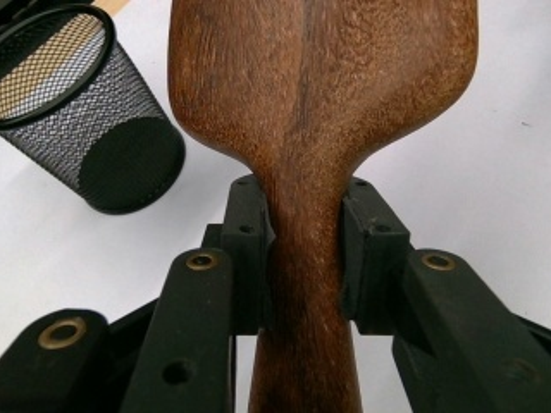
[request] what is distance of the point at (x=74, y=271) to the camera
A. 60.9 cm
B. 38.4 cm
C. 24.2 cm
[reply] C.
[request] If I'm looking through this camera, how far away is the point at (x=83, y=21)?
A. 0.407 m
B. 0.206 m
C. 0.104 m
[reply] B.
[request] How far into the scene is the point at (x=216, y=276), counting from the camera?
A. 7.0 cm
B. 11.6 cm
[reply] A.
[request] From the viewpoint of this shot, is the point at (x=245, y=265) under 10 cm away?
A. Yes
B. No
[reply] A.
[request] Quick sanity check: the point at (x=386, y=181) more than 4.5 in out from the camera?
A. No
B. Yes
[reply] B.
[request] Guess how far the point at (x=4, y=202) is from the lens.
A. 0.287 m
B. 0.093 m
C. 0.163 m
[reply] A.
